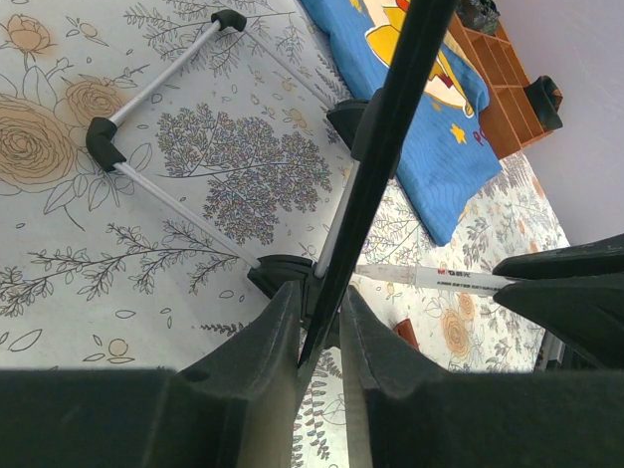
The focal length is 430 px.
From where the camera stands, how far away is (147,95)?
230mm

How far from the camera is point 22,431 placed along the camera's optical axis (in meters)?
0.031

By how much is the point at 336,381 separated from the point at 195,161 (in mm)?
149

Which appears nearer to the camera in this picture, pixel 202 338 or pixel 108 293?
pixel 108 293

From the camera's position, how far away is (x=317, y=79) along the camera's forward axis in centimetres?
35.2

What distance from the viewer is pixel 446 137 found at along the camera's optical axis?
0.452m

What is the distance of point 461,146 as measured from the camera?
46.6 cm

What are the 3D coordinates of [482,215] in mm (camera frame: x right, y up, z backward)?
(200, 22, -494)

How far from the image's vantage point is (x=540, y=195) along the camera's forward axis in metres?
0.707

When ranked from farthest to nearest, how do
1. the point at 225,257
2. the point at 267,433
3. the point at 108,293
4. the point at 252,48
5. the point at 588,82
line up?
the point at 588,82
the point at 252,48
the point at 225,257
the point at 108,293
the point at 267,433

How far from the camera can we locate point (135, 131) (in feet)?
0.715

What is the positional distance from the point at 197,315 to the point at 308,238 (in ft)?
0.313

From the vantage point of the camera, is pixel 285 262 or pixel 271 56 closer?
pixel 285 262

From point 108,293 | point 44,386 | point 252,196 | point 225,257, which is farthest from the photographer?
point 252,196

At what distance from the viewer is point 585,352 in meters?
0.190

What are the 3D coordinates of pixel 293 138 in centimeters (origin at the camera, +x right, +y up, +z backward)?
(-1.3, 6.7, -30.2)

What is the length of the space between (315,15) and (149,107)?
8.41 inches

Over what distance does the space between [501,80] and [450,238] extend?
0.341 metres

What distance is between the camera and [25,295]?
0.161m

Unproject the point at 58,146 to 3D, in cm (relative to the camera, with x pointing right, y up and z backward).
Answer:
(-11.0, 3.8, -18.9)

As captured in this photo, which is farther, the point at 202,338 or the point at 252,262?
the point at 252,262

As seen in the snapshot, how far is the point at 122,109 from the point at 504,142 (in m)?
0.478

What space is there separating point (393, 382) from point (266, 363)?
0.078 feet
